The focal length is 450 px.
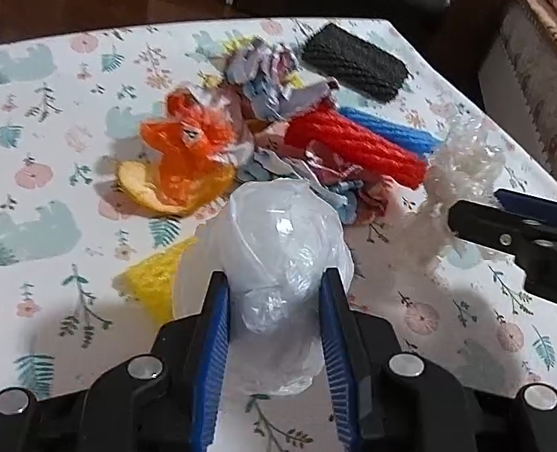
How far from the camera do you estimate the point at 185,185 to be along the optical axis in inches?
9.64

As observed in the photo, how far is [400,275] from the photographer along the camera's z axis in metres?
0.257

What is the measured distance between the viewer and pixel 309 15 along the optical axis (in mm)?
1452

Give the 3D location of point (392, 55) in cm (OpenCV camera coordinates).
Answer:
(11.9, -17.4, 42.3)

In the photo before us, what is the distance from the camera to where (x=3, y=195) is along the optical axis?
0.733 ft

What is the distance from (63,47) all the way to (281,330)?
1.019 ft

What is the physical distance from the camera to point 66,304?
0.197 meters

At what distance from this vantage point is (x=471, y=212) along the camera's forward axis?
0.199 m

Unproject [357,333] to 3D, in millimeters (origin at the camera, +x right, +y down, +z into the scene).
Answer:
(17, 23, 93)

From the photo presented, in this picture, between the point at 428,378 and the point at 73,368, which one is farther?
the point at 73,368

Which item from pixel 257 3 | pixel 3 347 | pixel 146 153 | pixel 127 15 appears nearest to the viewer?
pixel 3 347

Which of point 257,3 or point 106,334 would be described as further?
point 257,3

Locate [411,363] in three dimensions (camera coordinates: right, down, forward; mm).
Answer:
(26, 27, 81)

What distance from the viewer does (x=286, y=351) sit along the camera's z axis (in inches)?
4.91

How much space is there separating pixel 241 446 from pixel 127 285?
3.80 inches

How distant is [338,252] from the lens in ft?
0.436

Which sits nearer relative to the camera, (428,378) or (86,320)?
(428,378)

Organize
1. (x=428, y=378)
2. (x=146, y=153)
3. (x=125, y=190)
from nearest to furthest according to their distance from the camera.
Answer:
1. (x=428, y=378)
2. (x=125, y=190)
3. (x=146, y=153)

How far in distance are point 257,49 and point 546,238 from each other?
7.08 inches

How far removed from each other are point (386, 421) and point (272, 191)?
0.078 m

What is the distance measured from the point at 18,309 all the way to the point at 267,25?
34.8cm

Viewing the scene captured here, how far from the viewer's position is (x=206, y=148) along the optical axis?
23.6 cm
